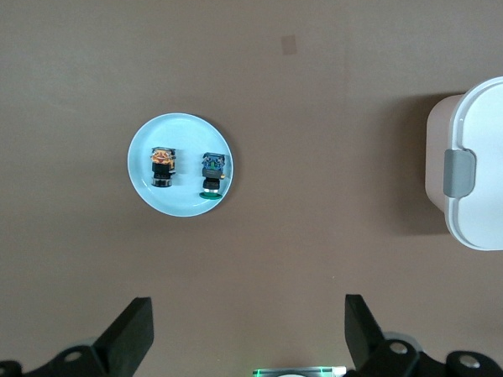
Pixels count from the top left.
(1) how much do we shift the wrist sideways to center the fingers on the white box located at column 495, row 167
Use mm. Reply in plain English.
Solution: Lining my fingers up with the white box located at column 495, row 167 takes a sideways move of 293 mm to the right.
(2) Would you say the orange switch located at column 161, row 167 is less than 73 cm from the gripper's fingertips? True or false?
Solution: true
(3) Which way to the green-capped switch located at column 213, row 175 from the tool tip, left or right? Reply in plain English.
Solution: With the gripper as reference, the green-capped switch located at column 213, row 175 sits to the left.
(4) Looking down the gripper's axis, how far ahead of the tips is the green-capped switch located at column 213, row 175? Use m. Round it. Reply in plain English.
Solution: Projected onto the approach axis, the distance from the fingertips to the green-capped switch located at column 213, row 175 comes to 0.40 m.
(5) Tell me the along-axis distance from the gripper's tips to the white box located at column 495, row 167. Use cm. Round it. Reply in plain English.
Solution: Along where the gripper points, the separation between its tips and the white box located at column 495, row 167 is 25 cm.
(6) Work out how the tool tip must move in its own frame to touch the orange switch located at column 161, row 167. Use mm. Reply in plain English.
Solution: The TCP reaches the orange switch located at column 161, row 167 after a tool-frame translation of 177 mm to the left, 48 mm up and 394 mm forward.
